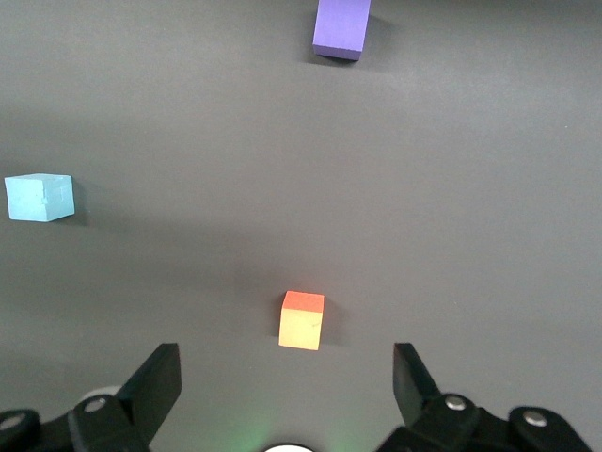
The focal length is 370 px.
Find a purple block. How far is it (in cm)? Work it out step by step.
Location: (341, 21)
Endpoints: (316, 23), (365, 30)
Size in the image = sqrt((365 - 316)**2 + (30 - 23)**2) = 49 px
True size ~ 5.9 cm
Distance = focal length * true size / size in the image = 370 * 5.9 / 49 = 44.6 cm
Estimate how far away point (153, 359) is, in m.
0.137
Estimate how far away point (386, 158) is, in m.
0.523
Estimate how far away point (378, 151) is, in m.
0.521
